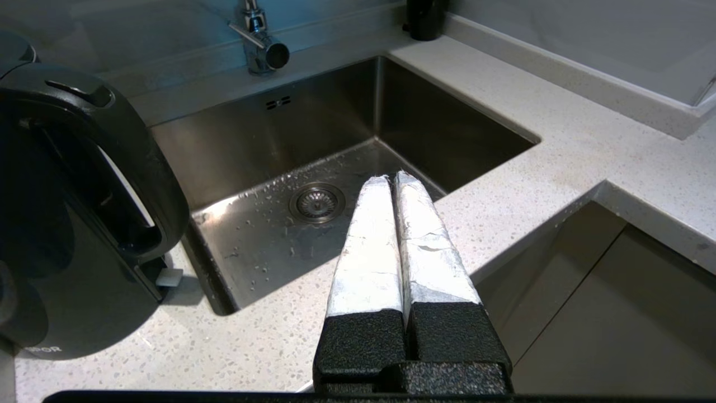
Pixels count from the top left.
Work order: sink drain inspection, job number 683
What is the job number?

683

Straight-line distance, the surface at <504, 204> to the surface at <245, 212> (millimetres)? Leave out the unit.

480

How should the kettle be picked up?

Grip it firmly by its handle and keep it upright to avoid spilling anything inside.

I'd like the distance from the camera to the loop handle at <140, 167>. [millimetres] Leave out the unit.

223

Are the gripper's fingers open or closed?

Closed, or nearly so

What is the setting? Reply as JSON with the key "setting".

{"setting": "kitchen"}

